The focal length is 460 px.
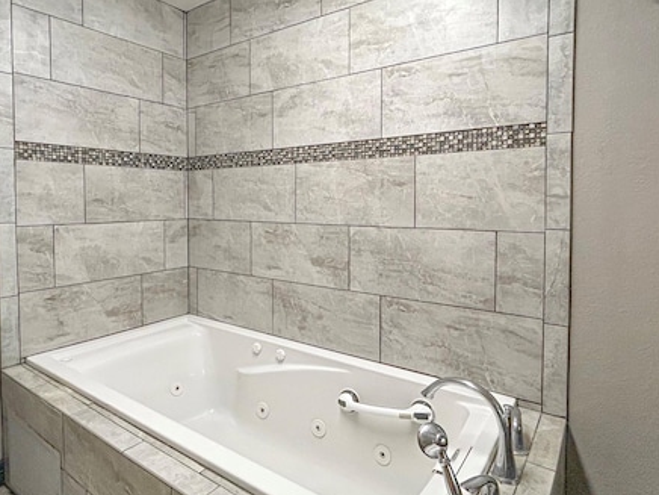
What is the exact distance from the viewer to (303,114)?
2.31m

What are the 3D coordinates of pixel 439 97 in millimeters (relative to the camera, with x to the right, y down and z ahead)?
(431, -601, 1922)

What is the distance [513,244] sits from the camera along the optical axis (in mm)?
1795

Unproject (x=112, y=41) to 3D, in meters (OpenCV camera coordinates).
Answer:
(-1.17, -1.10, 2.40)

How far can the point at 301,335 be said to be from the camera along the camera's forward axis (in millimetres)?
2374

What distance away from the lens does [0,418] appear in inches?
79.3

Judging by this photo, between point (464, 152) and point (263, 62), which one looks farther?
point (263, 62)

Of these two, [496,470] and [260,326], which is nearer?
[496,470]

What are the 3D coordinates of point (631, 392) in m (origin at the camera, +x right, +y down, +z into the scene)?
(1.00, 0.49, 1.63)

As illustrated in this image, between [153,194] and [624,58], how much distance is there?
2.27 meters

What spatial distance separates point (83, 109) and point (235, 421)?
71.4 inches

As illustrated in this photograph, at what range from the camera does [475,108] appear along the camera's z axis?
185cm

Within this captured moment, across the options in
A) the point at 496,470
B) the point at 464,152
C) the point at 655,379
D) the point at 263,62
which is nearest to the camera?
the point at 496,470

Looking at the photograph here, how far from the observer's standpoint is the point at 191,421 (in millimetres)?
2373

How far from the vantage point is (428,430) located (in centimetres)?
115

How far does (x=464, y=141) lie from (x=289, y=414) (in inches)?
57.0

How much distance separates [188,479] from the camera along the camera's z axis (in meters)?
1.25

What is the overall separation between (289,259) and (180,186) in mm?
944

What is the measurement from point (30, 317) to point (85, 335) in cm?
30

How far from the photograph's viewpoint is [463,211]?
6.20 feet

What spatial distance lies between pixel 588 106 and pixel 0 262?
8.13 feet

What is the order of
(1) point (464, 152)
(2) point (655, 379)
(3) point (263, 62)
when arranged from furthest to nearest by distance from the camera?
(3) point (263, 62), (1) point (464, 152), (2) point (655, 379)
